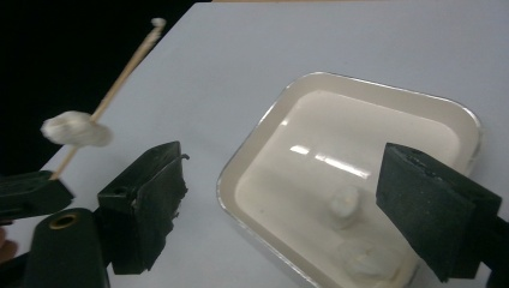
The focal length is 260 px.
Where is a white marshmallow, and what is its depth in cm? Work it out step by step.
Location: (70, 129)
Endpoints: (76, 112), (76, 145)
Size in the image = 145 − 112 = 33 px
Actual size ≈ 1.8 cm
Depth = focal length × actual size ÷ size in the image = 260 × 1.8 ÷ 33 = 14.2 cm
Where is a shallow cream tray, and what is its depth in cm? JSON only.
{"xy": [307, 155], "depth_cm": 21.9}
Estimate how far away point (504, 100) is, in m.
0.178
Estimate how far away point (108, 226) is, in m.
0.065
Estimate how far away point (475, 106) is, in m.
0.184
